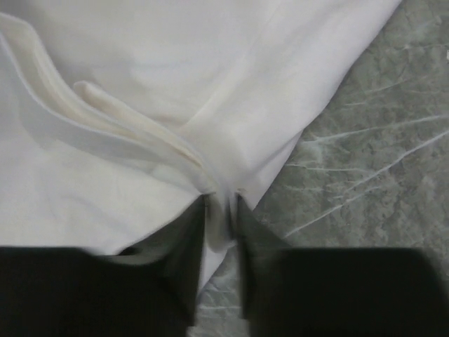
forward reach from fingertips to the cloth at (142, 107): 2 inches.
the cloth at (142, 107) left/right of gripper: Left.
